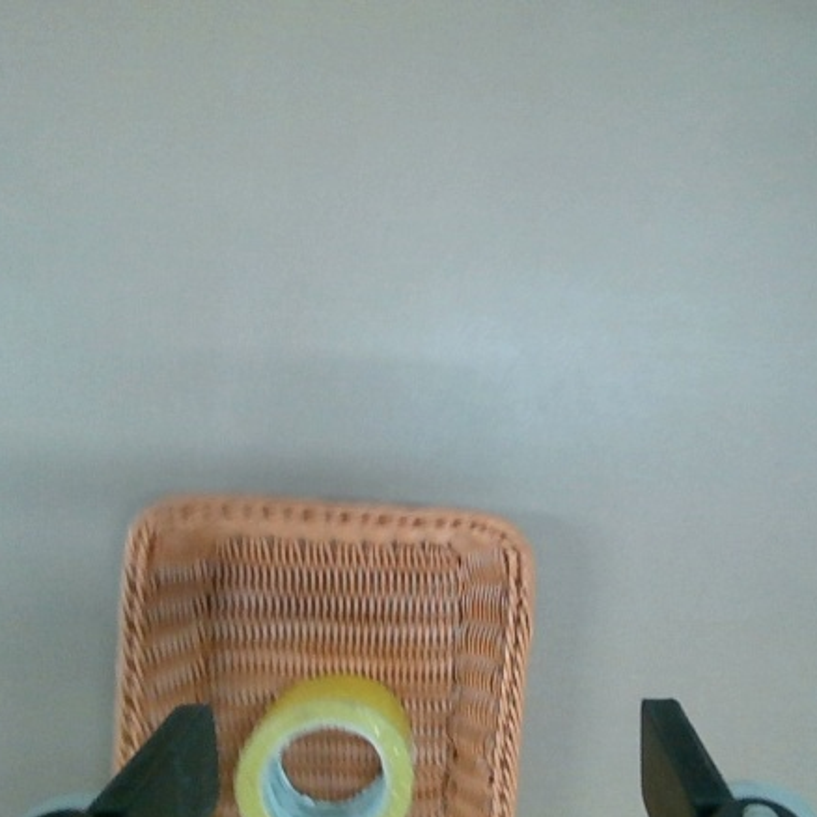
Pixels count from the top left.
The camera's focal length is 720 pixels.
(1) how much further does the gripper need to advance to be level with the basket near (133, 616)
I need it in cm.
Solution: Still 25.3 centimetres.
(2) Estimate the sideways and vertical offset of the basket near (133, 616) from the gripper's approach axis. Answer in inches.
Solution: Shift 7.4 inches to the left and 2.6 inches down.
